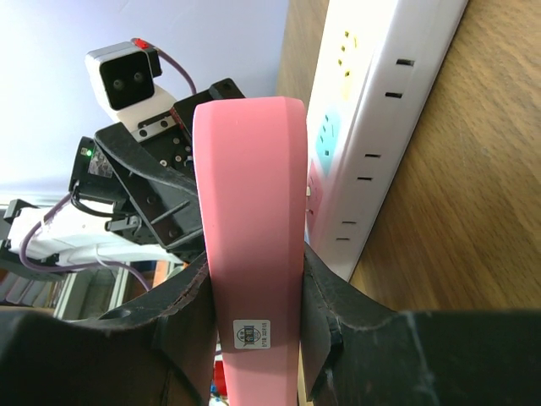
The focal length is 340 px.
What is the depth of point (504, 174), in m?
0.10
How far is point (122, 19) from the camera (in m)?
0.54
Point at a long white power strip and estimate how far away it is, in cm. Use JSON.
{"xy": [384, 46], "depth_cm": 12.2}
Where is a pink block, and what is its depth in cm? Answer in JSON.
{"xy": [250, 150], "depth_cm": 8.8}
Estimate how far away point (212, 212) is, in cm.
9.5
